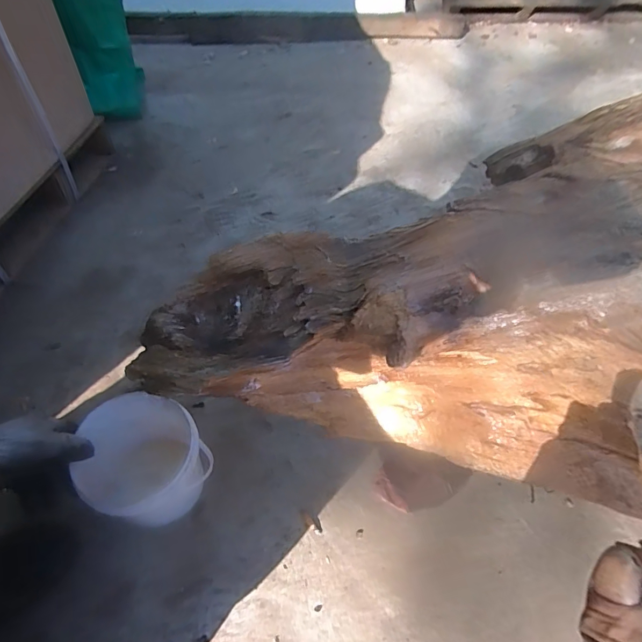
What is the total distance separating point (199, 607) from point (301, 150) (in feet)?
3.869

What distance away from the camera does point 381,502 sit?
0.646 m

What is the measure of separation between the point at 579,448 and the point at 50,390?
0.805 meters

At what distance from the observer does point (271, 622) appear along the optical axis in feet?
1.769

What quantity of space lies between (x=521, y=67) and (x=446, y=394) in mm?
1764

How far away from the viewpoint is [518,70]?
1.647 metres

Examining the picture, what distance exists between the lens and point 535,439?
30.6 cm

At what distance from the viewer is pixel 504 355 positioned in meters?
0.281

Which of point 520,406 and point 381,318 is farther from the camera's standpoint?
point 520,406

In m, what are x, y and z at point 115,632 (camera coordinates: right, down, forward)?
(-0.273, 0.412, 0.514)

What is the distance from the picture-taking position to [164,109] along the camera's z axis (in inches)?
55.92

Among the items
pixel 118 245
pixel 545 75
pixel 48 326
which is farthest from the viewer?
pixel 545 75

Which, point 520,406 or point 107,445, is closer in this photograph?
point 520,406

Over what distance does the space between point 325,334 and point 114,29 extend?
4.495 feet

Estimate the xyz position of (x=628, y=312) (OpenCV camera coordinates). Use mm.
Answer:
(171, -3, 250)

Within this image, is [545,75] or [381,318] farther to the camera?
[545,75]

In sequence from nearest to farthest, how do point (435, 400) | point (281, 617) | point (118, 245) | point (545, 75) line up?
point (435, 400) → point (281, 617) → point (118, 245) → point (545, 75)

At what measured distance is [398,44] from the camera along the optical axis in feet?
5.660

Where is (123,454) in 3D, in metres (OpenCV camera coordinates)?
(-0.301, 0.205, 0.609)

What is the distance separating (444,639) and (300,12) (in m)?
2.042

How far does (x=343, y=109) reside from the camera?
4.763ft

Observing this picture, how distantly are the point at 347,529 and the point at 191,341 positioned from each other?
17.95 inches

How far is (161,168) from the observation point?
1.215 meters
